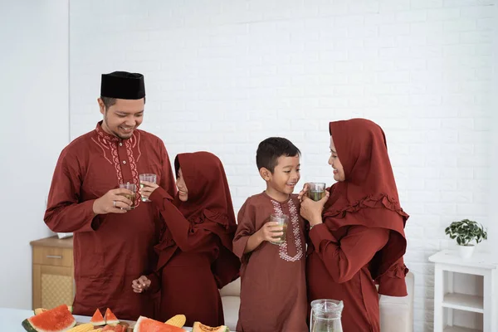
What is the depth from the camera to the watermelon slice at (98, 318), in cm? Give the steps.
Opposite edges: (97, 308), (97, 326)
Physical size across the line of sight ≈ 6.7 cm
Apparent size = 326 - 308 = 18 px
Focal length ≈ 540 px
Depth = focal length · physical size / apparent size = 540 · 6.7 / 18 = 201.0 cm
